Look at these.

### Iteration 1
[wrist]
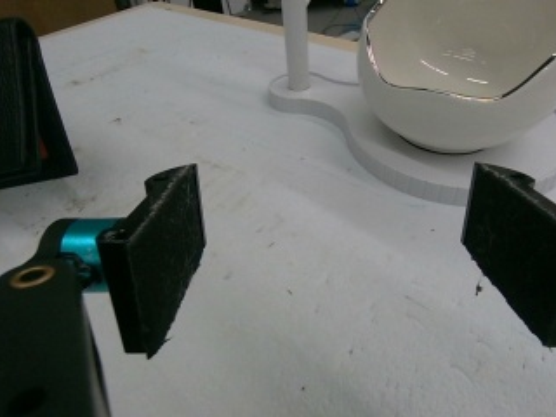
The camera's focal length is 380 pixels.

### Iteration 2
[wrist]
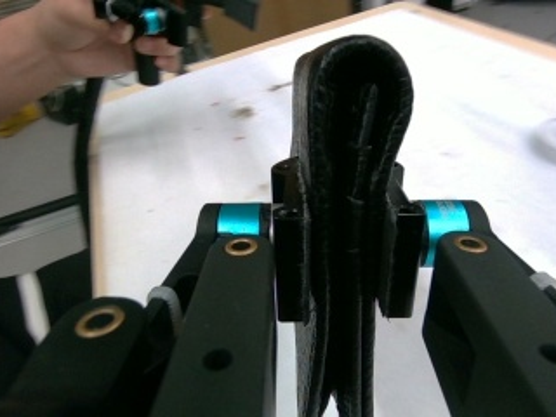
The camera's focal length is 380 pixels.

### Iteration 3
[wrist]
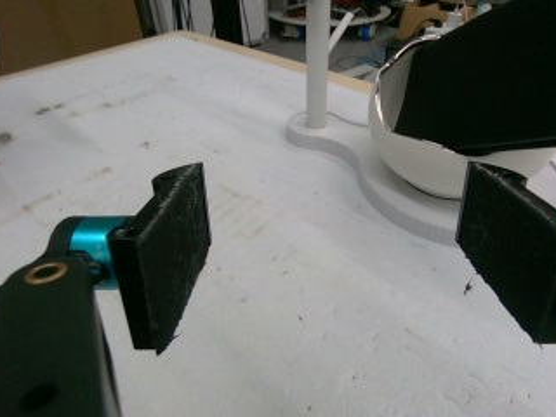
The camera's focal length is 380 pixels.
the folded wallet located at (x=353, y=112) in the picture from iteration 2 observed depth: 8.4 cm
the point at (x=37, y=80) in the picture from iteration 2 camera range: 38.0 cm
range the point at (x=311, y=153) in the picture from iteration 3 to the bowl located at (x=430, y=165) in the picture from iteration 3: 13.7 cm
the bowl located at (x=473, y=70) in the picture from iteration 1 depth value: 27.6 cm
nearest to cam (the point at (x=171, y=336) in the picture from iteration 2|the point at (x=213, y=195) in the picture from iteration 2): The point at (x=171, y=336) in the picture from iteration 2
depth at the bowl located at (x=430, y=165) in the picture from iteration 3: 24.5 cm
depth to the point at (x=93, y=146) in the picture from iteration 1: 33.3 cm
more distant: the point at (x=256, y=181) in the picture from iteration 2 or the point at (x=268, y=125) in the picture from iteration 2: The point at (x=268, y=125) in the picture from iteration 2
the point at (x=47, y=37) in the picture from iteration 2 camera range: 34.9 cm
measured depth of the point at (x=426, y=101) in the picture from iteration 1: 21.2 cm
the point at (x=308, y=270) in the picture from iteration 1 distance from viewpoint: 21.4 cm
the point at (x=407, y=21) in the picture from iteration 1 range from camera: 27.1 cm
